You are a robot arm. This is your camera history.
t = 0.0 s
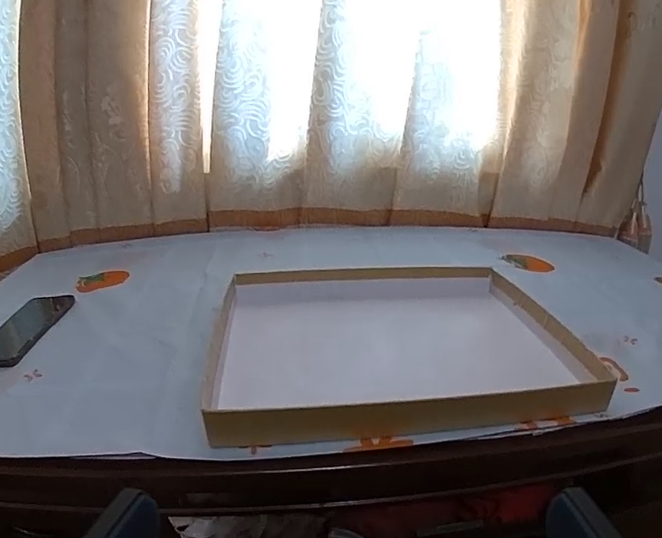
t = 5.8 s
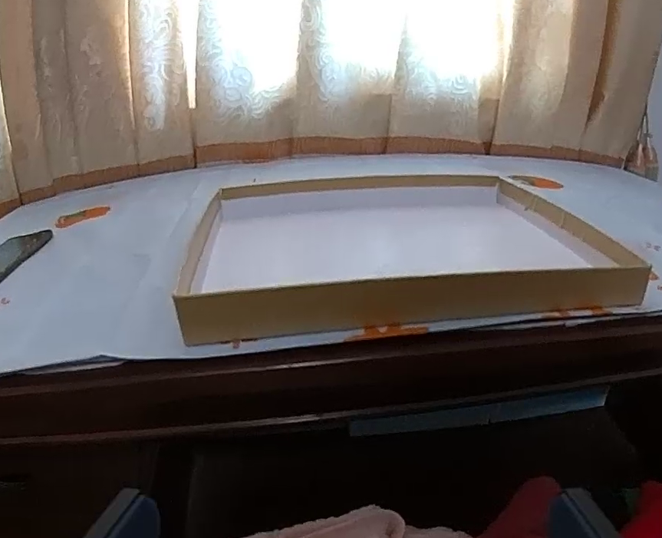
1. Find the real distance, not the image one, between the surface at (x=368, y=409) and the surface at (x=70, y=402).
6.4 inches.
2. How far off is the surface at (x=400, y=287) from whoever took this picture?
9.1 inches.
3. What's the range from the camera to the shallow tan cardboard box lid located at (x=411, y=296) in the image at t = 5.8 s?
9.2 inches.
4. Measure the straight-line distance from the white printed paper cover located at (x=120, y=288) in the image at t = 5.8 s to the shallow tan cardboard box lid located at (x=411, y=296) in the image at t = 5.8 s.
7.7 inches.
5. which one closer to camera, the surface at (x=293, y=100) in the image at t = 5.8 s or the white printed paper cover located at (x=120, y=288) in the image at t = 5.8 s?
The white printed paper cover located at (x=120, y=288) in the image at t = 5.8 s.
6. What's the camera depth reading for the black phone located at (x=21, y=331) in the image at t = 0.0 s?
15.9 inches.
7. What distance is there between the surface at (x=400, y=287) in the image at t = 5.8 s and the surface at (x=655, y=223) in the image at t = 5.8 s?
15.0 inches.
